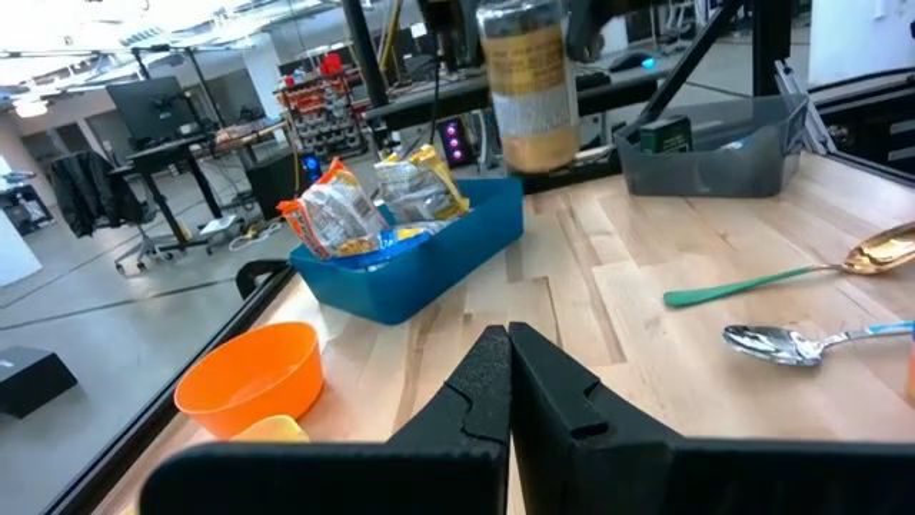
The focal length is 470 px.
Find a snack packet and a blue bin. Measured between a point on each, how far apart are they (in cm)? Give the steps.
Snack packet: pixel (332, 215), depth ≈ 55.2 cm
Blue bin: pixel (382, 293), depth ≈ 46.0 cm
Gap in the image plane ≈ 11.5 cm
Depth gap = 55.2 − 46.0 = 9.2 cm
Total distance = √(gap in the image plane² + depth gap²) = √(11.5² + 9.2²) = 14.7 cm
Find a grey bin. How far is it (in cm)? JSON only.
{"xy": [745, 172], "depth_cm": 50.8}
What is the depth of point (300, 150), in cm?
460.2
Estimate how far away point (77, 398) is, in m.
2.404
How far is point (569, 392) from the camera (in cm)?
7.1
